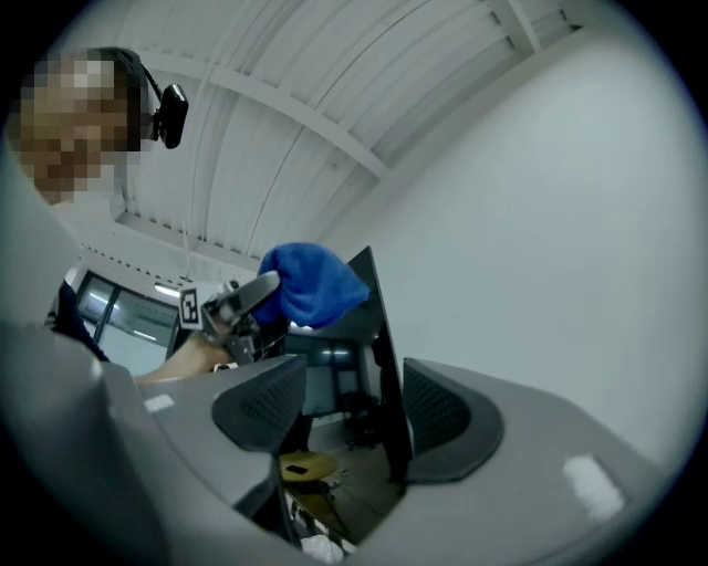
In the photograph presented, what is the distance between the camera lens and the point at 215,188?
1.16 meters

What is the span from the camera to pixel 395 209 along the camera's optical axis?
98.8 cm

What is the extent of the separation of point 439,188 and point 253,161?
1374 millimetres

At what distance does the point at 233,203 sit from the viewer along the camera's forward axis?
1.33 metres

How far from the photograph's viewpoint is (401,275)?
836 millimetres

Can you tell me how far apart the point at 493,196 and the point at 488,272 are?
0.32 meters

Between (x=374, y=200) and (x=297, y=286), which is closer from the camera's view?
(x=297, y=286)

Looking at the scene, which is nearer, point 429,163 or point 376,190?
point 429,163

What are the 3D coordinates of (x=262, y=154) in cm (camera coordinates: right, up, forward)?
(-72.2, 98.2, 102.8)

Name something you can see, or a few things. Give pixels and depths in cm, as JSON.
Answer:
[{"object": "cloth", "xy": [310, 281], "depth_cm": 21.7}]

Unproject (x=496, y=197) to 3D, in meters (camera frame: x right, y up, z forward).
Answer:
(0.562, 0.330, 0.512)

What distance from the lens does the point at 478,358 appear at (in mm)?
460

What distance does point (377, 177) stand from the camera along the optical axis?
1.24m

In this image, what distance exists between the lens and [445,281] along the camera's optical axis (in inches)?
25.12

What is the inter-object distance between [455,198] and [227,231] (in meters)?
2.12

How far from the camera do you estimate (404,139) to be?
3.426 ft

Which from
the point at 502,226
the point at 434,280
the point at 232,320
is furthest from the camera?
the point at 434,280

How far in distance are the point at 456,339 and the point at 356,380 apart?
0.45 m
